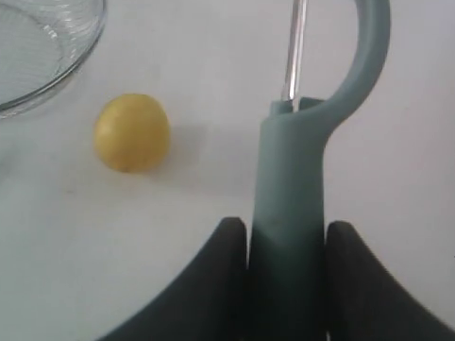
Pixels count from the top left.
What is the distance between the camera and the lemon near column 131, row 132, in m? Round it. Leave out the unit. 0.34
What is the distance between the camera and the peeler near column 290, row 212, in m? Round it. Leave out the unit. 0.11
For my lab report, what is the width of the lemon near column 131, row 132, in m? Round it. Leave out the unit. 0.06
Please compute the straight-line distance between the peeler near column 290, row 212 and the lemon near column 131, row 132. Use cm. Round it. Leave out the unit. 26
